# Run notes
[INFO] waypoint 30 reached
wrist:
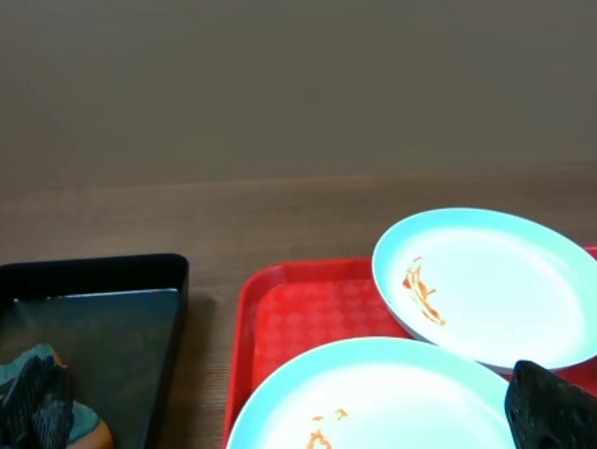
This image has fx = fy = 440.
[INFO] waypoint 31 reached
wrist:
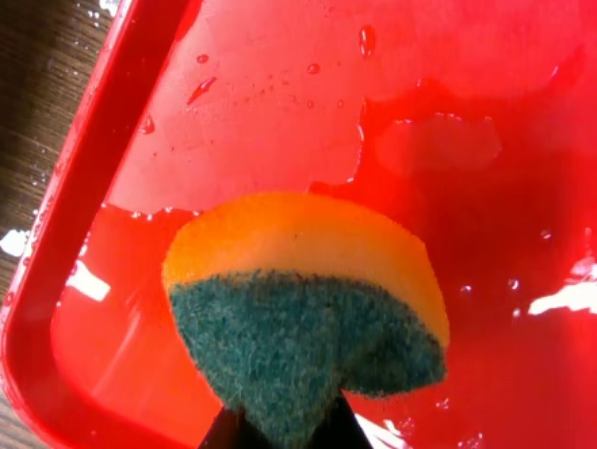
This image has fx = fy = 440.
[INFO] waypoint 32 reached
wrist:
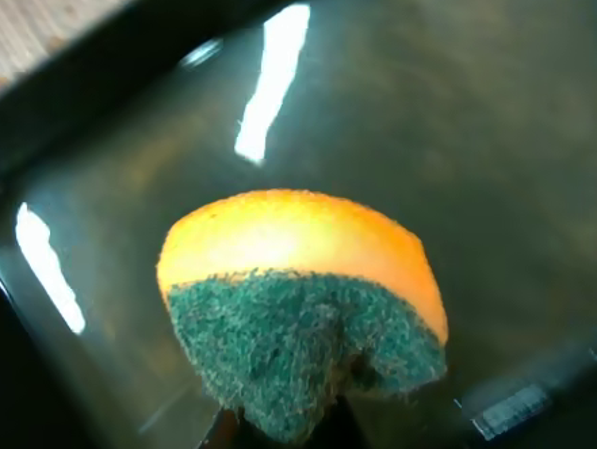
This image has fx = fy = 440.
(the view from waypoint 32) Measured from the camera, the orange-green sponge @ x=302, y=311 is 7.2 cm away.
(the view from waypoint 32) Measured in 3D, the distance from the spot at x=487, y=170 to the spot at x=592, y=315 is 6.3 cm.
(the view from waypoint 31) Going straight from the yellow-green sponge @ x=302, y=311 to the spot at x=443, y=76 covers 10.5 cm.
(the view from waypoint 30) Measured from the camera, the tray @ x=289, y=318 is 36.0 cm away.
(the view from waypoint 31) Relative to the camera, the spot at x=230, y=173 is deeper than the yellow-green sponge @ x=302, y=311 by 8.0 cm.
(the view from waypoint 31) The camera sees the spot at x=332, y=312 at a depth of 7.1 cm.
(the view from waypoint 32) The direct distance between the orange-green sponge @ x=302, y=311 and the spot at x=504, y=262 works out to 11.4 cm.
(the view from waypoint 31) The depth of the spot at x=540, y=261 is 16.1 cm.
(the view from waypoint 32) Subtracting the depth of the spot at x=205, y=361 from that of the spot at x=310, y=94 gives 8.7 cm.
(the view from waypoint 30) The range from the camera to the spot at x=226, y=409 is 27.1 cm.
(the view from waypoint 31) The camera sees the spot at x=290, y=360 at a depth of 6.7 cm.
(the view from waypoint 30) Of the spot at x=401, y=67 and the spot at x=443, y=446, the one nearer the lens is the spot at x=443, y=446.
